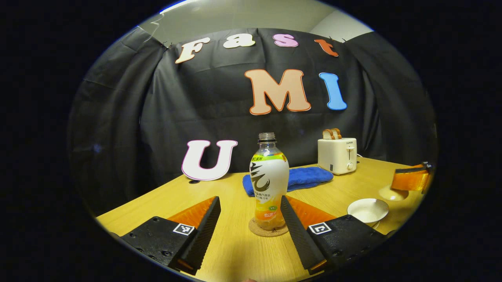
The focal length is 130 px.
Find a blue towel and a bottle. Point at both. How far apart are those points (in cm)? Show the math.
Blue towel: at (307, 177), depth ≈ 39.0 cm
Bottle: at (269, 165), depth ≈ 16.8 cm
Offset across the image ≈ 20.1 cm
Depth offset = 39.0 − 16.8 = 22.2 cm
Total distance = √(offset across the image² + depth offset²) = √(20.1² + 22.2²) = 29.9 cm
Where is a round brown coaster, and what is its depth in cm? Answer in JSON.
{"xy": [277, 231], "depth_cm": 17.8}
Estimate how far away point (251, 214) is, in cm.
26.3
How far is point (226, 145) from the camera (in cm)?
69.4
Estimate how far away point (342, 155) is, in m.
0.401
